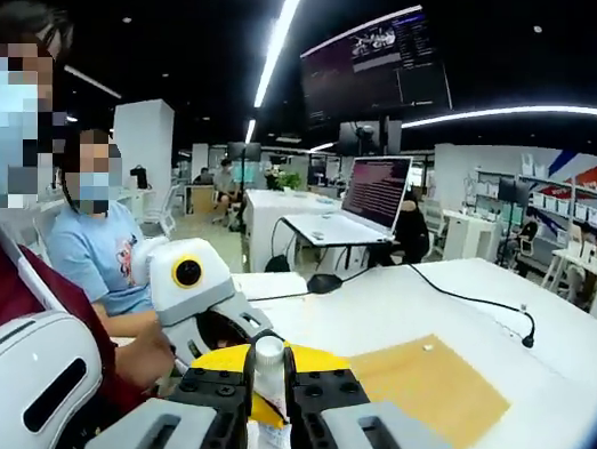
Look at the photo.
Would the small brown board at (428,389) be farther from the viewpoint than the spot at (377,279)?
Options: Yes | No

No

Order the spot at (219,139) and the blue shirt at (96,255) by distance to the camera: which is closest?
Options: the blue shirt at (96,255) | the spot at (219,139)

the blue shirt at (96,255)

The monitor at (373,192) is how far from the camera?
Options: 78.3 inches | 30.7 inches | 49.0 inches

30.7 inches

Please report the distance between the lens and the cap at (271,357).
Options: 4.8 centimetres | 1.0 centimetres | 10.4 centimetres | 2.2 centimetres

10.4 centimetres

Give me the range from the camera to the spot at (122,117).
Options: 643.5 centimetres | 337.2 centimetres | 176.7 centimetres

337.2 centimetres

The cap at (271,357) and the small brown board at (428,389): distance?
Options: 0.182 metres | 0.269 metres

0.269 metres

